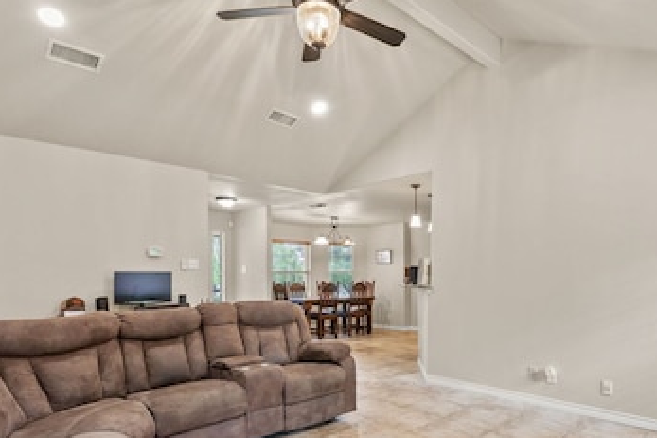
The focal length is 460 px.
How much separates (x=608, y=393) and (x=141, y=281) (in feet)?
16.0

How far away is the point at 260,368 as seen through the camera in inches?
137

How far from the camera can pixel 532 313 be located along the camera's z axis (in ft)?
13.5

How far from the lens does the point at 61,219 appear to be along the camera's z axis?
16.7 feet

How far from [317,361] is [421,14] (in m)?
2.96

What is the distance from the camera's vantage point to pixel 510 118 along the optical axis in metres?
4.53

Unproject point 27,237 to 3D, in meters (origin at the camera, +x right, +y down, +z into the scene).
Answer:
(-2.85, 0.24, 4.87)

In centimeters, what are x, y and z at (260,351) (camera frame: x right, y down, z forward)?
(-56, 116, 397)

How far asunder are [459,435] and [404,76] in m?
3.62

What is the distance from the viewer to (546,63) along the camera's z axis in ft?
14.0

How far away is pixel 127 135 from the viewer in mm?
5195

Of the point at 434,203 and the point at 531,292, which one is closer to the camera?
the point at 531,292

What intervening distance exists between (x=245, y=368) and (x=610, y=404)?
302 cm

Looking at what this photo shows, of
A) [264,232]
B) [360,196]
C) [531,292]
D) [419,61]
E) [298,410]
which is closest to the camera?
[298,410]

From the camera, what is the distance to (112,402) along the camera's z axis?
2.97 meters

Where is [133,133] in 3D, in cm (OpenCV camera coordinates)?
(-195, -82, 518)

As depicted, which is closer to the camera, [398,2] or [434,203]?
[398,2]

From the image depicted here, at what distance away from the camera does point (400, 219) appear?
32.2 feet

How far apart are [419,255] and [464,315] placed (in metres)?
5.15

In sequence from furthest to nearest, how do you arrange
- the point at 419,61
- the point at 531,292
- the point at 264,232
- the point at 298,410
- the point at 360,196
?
the point at 264,232 → the point at 360,196 → the point at 419,61 → the point at 531,292 → the point at 298,410

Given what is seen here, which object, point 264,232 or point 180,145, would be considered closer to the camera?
point 180,145

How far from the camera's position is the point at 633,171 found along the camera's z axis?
3586 mm

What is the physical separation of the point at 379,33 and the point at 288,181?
350 centimetres
